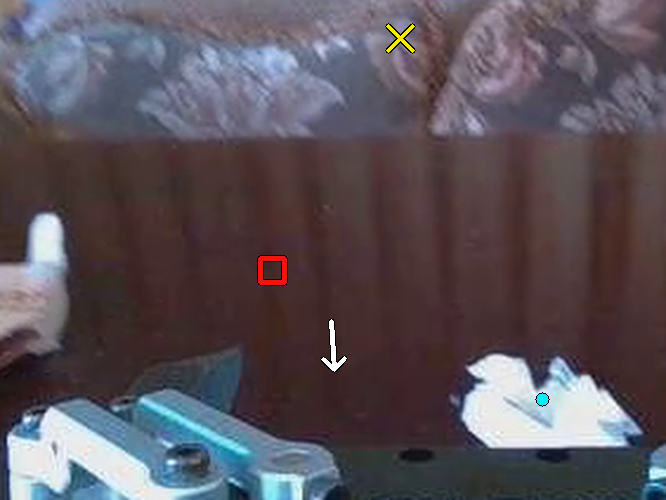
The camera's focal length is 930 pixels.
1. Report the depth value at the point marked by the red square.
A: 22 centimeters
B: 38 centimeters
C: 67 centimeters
B
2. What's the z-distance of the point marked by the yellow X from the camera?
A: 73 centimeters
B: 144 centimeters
B
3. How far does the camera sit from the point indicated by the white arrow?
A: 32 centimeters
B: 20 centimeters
A
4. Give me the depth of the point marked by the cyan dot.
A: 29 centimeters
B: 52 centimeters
A
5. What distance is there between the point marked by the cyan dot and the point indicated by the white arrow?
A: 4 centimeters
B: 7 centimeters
B
